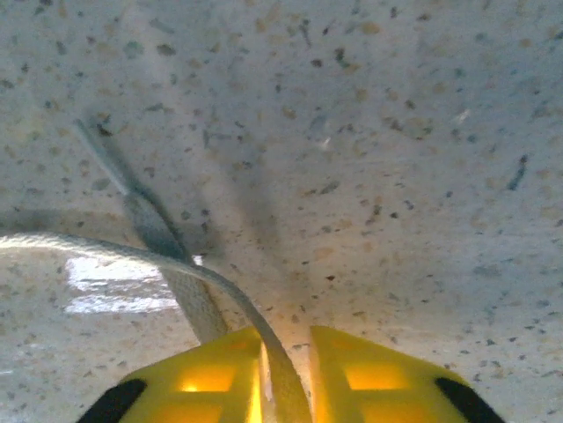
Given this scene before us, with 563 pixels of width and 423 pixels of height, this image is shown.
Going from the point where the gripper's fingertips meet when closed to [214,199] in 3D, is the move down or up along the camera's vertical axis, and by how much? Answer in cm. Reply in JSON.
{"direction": "up", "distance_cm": 3.8}

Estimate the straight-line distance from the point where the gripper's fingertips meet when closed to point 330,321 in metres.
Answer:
0.01

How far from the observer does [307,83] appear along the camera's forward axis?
0.07 metres

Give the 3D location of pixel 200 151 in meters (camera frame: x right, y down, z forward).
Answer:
(-0.018, -0.014, 0.077)

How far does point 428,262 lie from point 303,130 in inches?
1.78

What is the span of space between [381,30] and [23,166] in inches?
3.33

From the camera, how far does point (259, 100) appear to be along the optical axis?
72 mm

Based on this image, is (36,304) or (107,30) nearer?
(107,30)

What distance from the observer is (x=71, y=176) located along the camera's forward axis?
0.08m

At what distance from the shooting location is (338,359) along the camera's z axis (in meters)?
0.07

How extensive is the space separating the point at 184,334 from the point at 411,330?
0.06 metres

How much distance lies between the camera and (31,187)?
0.08m

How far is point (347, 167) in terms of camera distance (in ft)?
0.25

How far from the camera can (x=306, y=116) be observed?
0.241 feet

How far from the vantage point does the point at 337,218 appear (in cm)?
8.2

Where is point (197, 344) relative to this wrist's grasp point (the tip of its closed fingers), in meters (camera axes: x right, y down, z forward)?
(-0.026, 0.002, 0.005)

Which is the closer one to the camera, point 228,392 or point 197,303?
point 228,392

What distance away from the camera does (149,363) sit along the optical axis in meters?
0.10

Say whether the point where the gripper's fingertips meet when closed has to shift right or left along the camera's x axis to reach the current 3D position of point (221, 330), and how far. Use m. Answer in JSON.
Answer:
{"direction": "left", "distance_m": 0.018}

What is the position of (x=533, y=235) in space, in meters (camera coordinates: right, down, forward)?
(0.061, 0.005, 0.082)

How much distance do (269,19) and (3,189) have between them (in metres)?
0.07

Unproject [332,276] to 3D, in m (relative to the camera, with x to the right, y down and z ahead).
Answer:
(0.013, 0.016, 0.088)

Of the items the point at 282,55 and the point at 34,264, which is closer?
the point at 282,55

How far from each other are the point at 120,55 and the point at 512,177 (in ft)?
0.29

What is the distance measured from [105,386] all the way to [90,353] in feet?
0.04
